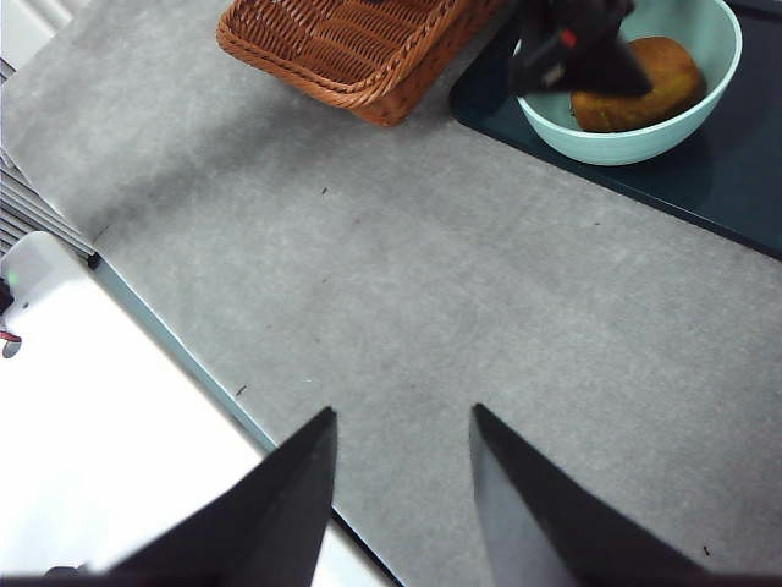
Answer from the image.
Compared with the mint-green bowl near (704, 25), is the basket near (368, 58) on the right or the left in the picture? Return JSON.
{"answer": "left"}
Does a forward move of 30 cm leave the gripper's fingertips short of the basket near (368, 58)? Return JSON.
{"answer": true}
robot gripper, reach the basket near (368, 58): which vertical image direction? Return JSON.
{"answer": "up"}
